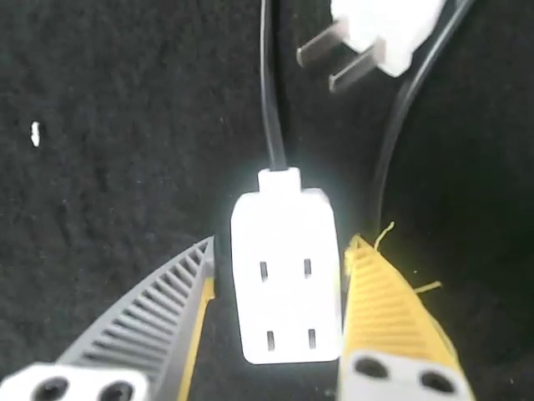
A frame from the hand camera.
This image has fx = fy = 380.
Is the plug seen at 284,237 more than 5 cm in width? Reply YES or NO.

NO

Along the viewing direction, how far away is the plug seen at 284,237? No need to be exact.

Around 10 cm.

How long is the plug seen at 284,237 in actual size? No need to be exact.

About 6 cm, I think.

